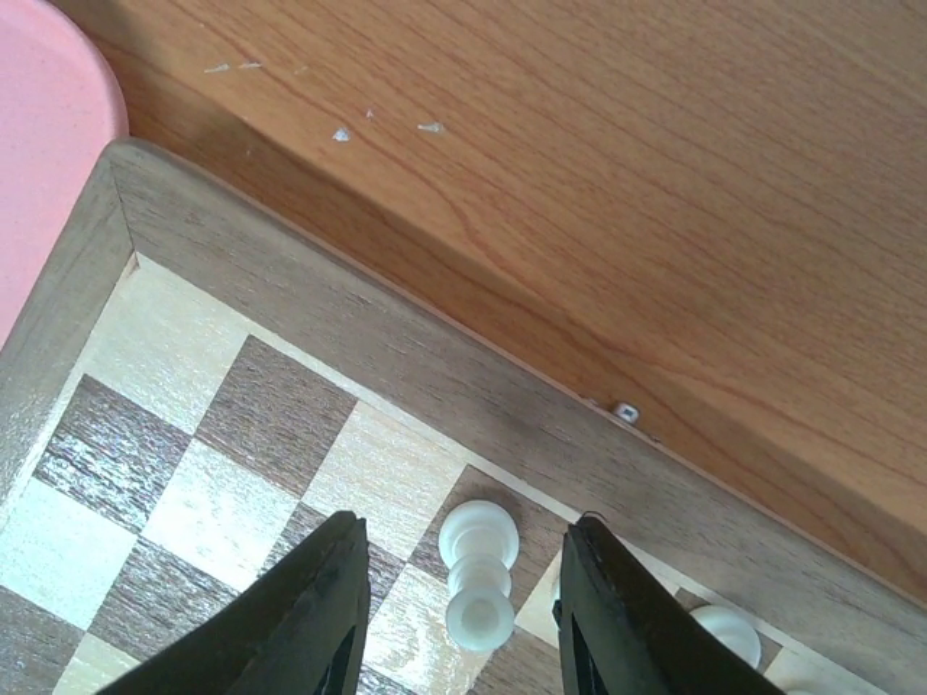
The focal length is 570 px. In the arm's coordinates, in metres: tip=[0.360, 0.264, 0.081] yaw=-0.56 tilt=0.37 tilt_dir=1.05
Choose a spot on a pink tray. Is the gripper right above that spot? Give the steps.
Pink tray: at (63, 107)
Where the gripper would land: (474, 471)
Offset right in the image ≈ -0.112 m
Offset up in the image ≈ 0.094 m
Image right, in the arm's axes = (cos(yaw), sin(yaw)) = (cos(-0.56), sin(-0.56)) = (0.847, -0.531)
Image up, in the arm's axes = (-sin(yaw), cos(yaw)) = (0.531, 0.847)
Move = offset right × image right + offset up × image up = -0.112 × (0.847, -0.531) + 0.094 × (0.531, 0.847) = (-0.045, 0.139) m
New position = tip + move = (0.360, 0.264) + (-0.045, 0.139) = (0.315, 0.403) m
Distance to move = √((-0.045)² + 0.139²) = 0.146 m
Lined up (within 0.02 m)? 0.146 ≥ 0.02, so no
